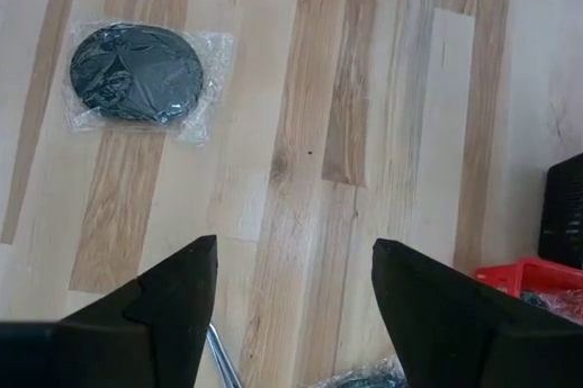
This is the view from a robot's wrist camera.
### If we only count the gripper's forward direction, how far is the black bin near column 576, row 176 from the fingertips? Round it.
20 cm

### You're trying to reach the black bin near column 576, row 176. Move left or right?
right

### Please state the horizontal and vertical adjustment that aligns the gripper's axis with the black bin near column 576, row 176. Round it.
26 cm to the right and 4 cm down

